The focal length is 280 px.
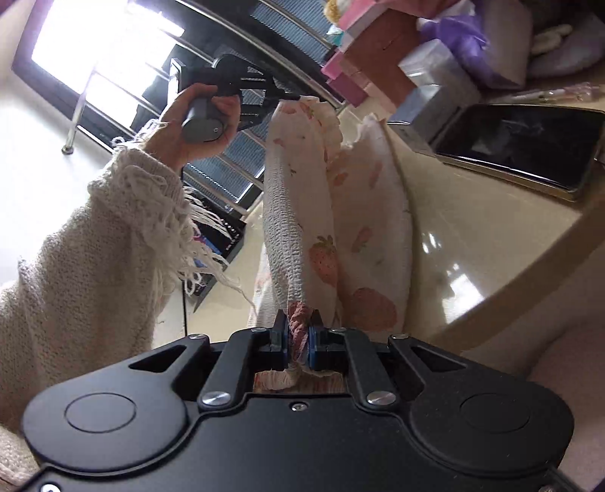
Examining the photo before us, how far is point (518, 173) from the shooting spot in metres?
0.129

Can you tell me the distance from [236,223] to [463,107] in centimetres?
75.3

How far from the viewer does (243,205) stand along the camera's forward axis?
3.475 ft

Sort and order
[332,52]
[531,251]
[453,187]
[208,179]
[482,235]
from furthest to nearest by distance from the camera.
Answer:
[208,179] > [332,52] > [453,187] > [482,235] > [531,251]

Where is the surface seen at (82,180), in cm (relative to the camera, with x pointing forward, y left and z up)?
(86.1, 86.3, 27.0)

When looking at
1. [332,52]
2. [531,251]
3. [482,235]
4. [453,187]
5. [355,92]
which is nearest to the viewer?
[531,251]

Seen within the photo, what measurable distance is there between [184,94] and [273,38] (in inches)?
26.65

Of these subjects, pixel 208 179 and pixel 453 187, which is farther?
pixel 208 179

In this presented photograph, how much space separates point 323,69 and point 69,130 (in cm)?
102.6

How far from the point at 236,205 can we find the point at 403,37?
0.854m

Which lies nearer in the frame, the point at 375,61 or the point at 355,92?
the point at 375,61

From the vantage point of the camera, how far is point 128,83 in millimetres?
760

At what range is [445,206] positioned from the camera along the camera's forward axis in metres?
0.194

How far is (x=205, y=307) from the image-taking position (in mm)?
714

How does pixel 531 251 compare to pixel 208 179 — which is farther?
pixel 208 179

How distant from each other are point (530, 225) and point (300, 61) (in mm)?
859

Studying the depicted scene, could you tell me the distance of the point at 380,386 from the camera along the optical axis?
5.9cm

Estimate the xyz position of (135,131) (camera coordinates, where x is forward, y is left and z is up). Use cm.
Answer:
(89.3, 63.1, 44.9)

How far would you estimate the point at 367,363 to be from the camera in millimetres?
71

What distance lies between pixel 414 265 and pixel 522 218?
0.085 metres

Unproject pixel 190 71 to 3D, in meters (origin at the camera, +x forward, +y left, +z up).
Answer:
(0.272, 0.130, 0.211)

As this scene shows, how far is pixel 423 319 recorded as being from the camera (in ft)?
0.508

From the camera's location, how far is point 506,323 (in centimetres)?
11.9
